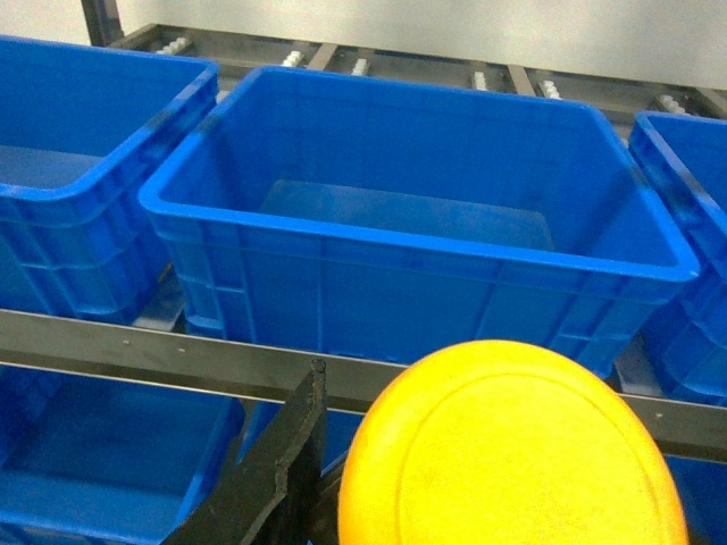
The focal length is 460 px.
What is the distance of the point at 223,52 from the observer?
1.14 meters

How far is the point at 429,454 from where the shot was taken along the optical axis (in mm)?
65

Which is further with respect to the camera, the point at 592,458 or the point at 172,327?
the point at 172,327

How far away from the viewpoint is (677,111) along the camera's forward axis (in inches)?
40.33

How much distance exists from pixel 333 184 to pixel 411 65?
623 millimetres

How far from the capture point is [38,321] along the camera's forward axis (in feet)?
1.45

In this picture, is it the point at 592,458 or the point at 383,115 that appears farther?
the point at 383,115

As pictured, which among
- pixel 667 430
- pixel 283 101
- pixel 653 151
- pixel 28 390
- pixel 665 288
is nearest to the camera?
pixel 665 288

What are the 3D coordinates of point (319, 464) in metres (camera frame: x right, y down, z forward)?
(-0.009, 0.033, 0.083)

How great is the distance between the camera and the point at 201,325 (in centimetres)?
42.7

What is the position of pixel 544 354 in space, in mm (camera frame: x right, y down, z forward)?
(27, 11, 71)

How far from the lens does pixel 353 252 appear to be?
0.34 meters

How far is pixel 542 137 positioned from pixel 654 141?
0.12 metres

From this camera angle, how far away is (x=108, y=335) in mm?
446

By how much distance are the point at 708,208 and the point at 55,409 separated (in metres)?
1.13

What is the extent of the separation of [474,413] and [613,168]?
503 millimetres

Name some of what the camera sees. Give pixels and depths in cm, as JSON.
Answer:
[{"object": "yellow button", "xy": [510, 449], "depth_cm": 6.4}]

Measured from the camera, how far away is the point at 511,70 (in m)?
1.07
